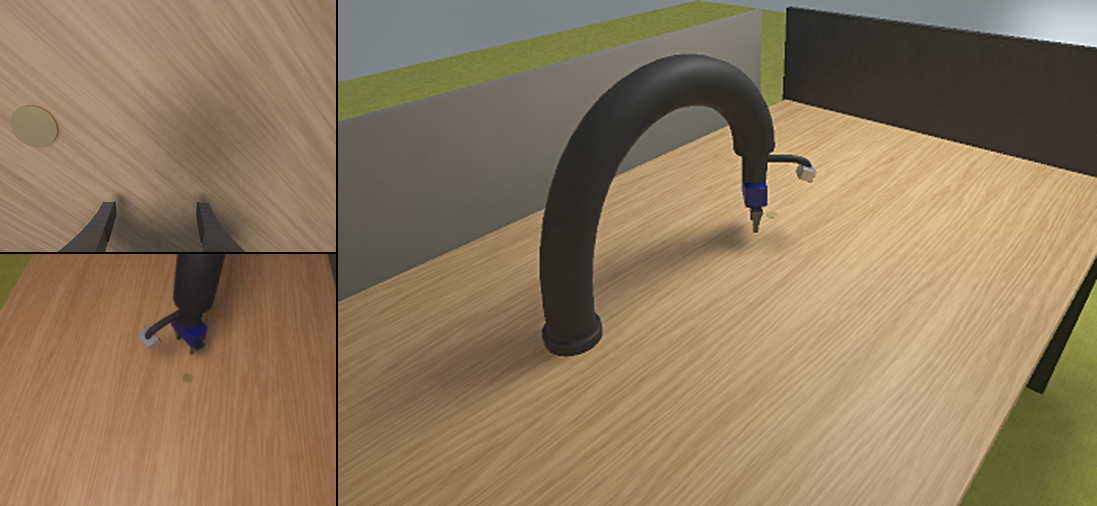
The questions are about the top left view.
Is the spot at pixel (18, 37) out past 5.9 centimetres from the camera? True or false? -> True
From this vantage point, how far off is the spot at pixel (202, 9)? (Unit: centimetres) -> 10.2 centimetres or so.
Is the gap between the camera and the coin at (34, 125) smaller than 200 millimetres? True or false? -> True
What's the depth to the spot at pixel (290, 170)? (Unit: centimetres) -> It's 13.8 centimetres away.
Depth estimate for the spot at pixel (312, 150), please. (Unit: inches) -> The spot at pixel (312, 150) sits about 5.3 inches away.
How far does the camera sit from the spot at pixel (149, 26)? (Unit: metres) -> 0.104 metres from the camera.
